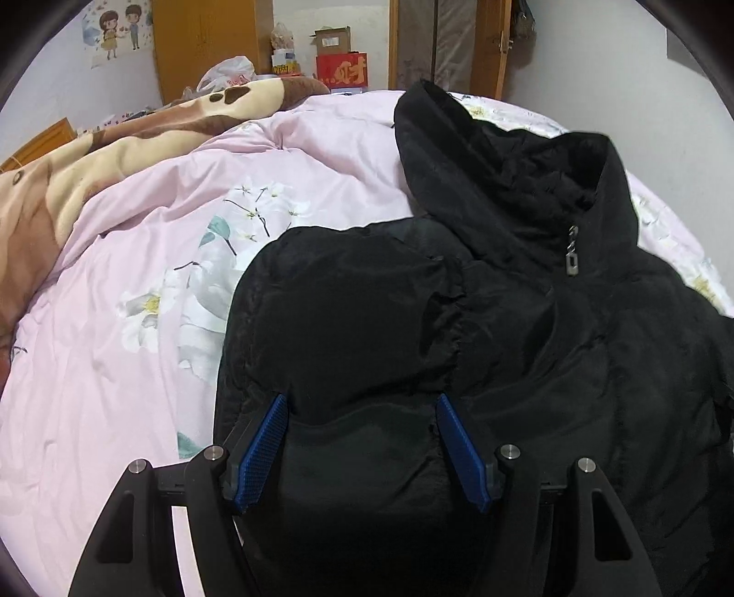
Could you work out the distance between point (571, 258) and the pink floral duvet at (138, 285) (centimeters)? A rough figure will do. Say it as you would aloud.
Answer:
Forty-one centimetres
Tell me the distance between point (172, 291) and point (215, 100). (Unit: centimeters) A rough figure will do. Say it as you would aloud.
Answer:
Sixty-seven centimetres
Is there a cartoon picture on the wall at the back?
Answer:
Yes, there is.
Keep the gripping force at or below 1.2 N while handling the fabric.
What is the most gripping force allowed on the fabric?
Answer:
The gripping force may be at most 1.2 N.
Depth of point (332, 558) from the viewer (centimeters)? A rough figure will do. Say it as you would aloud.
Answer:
Eight centimetres
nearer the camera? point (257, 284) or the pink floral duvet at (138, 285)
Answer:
Point (257, 284)
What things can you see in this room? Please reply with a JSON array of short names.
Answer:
["black jacket", "pink floral bedding", "brown and cream blanket", "red box", "cardboard box", "plastic bag", "wooden cabinet", "wall picture of two cartoon children", "gripper fingers with blue pads"]
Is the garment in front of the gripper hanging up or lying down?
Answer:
Lying down on the bed.
